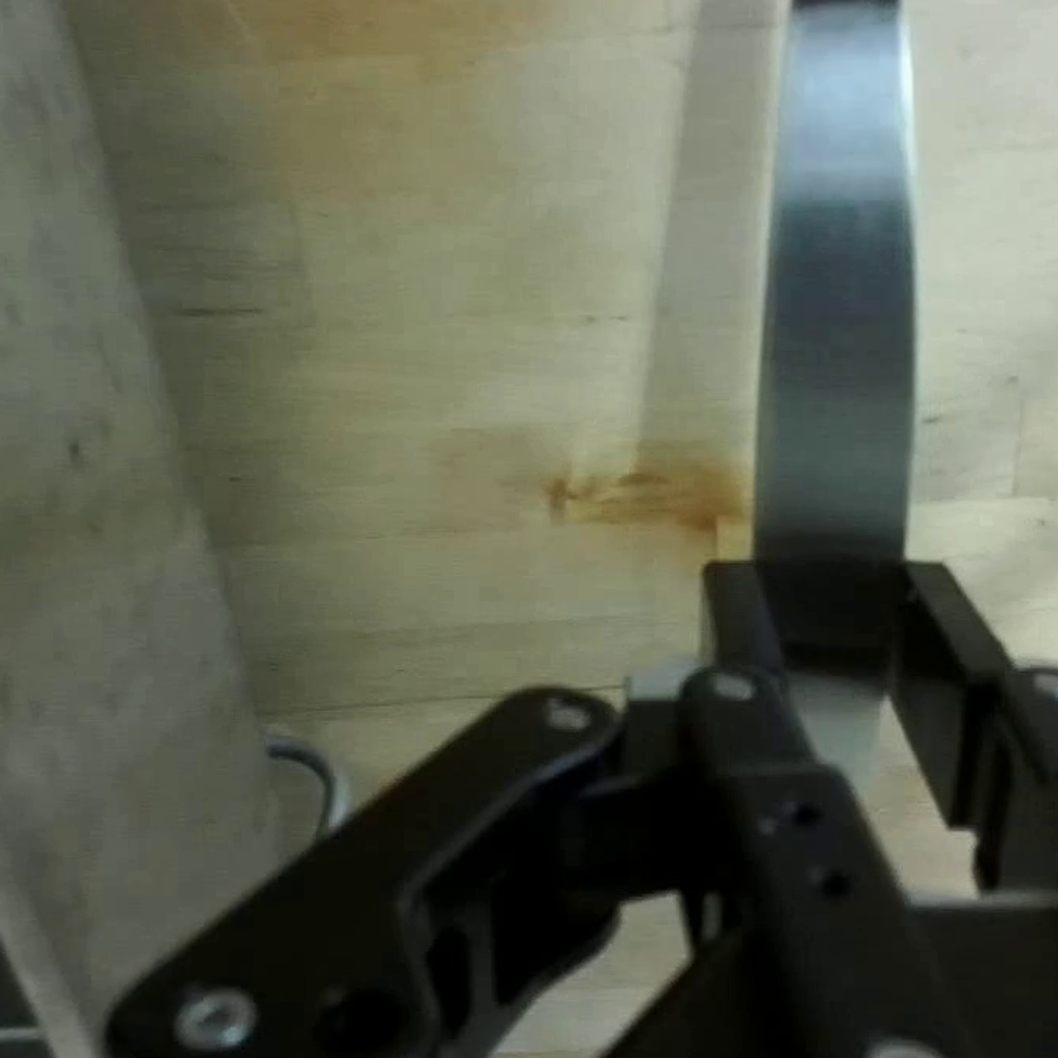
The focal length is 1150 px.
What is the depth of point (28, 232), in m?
0.13
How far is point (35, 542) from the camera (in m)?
0.13
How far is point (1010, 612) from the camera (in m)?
0.25
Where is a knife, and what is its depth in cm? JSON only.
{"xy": [834, 293], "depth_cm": 14.5}
